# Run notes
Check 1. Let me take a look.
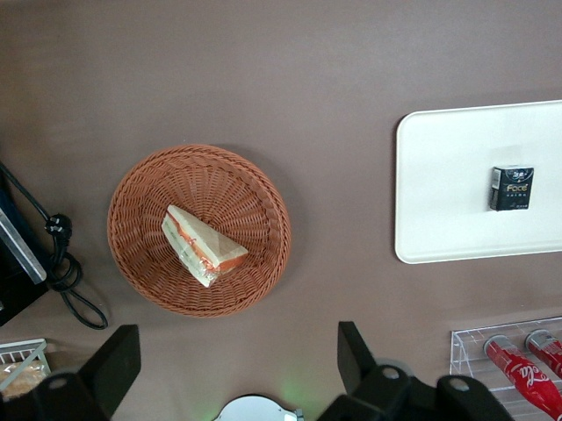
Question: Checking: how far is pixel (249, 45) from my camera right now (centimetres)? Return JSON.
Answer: {"result_cm": 51.5}

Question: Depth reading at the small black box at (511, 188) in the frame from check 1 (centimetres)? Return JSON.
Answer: {"result_cm": 55.8}

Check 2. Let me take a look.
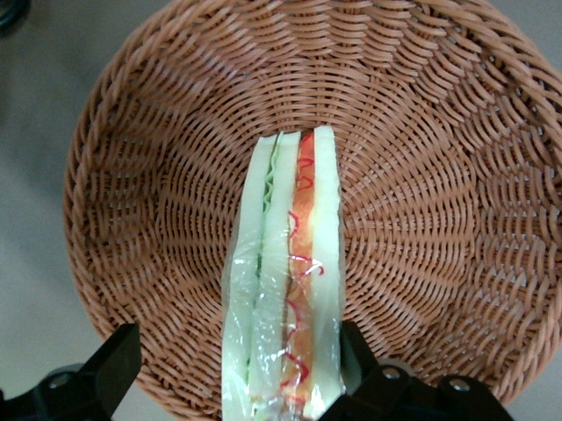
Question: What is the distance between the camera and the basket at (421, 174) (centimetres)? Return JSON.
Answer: {"result_cm": 21.2}

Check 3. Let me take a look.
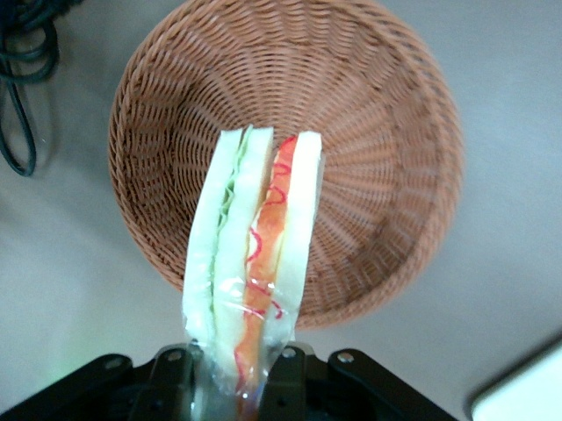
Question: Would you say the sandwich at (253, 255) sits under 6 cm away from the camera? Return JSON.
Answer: {"result": false}

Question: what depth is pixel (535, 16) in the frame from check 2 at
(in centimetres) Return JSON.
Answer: {"result_cm": 19.9}

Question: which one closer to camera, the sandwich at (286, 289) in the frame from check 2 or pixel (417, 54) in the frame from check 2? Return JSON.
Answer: {"result": "sandwich at (286, 289) in the frame from check 2"}

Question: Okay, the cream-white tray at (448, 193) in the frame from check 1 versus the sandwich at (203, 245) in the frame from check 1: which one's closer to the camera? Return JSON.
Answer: {"result": "sandwich"}

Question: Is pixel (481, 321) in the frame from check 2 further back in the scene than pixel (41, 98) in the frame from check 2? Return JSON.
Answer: {"result": false}

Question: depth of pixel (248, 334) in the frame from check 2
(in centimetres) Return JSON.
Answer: {"result_cm": 14.5}

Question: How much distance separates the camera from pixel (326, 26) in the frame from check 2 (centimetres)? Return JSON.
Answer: {"result_cm": 18.6}

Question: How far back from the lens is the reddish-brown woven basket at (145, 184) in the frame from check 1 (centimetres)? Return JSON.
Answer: {"result_cm": 54.6}

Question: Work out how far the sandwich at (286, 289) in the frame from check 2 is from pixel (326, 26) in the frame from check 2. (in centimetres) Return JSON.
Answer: {"result_cm": 14.3}

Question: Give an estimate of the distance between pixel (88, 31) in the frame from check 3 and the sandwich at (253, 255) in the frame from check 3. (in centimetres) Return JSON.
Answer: {"result_cm": 31.9}

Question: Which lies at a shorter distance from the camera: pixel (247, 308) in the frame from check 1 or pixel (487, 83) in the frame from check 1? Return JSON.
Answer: {"result": "pixel (487, 83) in the frame from check 1"}

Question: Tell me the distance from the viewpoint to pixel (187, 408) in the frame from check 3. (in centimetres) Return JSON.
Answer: {"result_cm": 10.1}

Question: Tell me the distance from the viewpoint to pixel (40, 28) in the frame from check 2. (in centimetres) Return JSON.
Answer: {"result_cm": 23.4}

